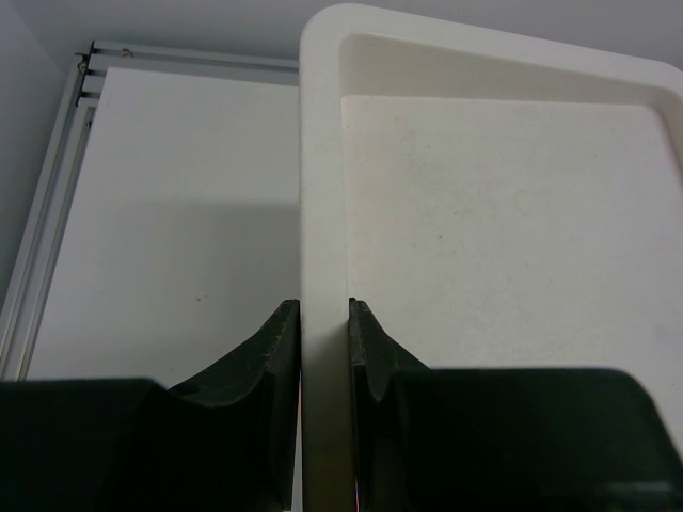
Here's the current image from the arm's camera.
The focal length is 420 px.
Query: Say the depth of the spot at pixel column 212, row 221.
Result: ~40.7 cm
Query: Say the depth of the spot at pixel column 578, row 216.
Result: ~18.1 cm
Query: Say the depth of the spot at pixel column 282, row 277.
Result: ~39.7 cm
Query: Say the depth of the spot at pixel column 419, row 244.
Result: ~16.2 cm
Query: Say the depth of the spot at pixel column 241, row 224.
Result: ~40.9 cm
